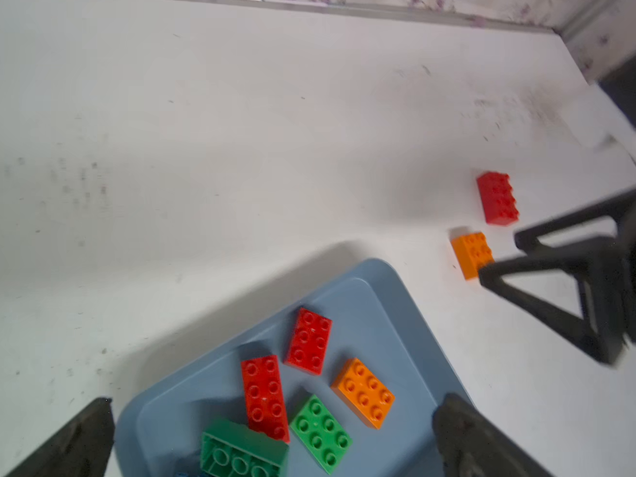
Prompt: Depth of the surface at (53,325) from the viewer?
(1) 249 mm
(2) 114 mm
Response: 1

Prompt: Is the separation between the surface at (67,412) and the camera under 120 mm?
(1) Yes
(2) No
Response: 2

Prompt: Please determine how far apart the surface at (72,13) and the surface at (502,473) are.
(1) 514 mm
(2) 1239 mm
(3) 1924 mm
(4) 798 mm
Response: 1

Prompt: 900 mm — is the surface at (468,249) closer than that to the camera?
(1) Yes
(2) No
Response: 1

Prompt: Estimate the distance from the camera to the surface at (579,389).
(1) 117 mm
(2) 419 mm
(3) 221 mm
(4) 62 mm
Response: 2

